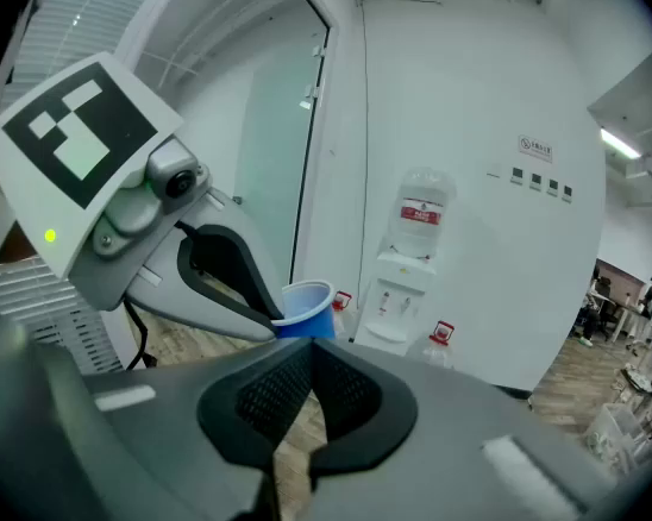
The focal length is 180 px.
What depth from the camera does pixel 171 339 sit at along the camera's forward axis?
3.353 feet

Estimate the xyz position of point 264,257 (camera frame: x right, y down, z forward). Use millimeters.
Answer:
(-44, -2, 124)

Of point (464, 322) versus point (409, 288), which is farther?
point (464, 322)

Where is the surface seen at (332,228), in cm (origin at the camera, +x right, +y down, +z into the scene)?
(4.7, -22.2, 124.8)

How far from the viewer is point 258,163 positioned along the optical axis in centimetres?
116.9

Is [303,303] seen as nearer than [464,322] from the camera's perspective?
Yes

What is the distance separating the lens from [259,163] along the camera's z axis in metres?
1.16

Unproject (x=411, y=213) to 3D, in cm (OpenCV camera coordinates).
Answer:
(40.7, -22.0, 80.2)

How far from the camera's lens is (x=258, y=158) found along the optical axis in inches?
45.73

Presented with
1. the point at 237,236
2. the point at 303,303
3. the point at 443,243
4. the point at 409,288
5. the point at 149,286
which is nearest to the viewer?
the point at 149,286

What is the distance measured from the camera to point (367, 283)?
121.3cm

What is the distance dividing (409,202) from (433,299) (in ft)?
2.08

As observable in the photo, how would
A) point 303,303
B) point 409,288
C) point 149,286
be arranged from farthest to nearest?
point 409,288 → point 303,303 → point 149,286

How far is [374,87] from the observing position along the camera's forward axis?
911mm

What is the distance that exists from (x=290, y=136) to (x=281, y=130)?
0.12m

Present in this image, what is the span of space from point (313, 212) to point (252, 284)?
1.02 m

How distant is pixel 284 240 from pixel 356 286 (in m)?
0.58

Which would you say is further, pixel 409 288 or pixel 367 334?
pixel 367 334

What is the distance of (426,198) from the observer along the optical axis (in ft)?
2.47

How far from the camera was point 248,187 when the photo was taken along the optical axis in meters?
1.26

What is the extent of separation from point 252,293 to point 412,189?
883mm

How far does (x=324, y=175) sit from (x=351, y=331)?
40.16 inches

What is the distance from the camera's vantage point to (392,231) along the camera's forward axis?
2.994ft
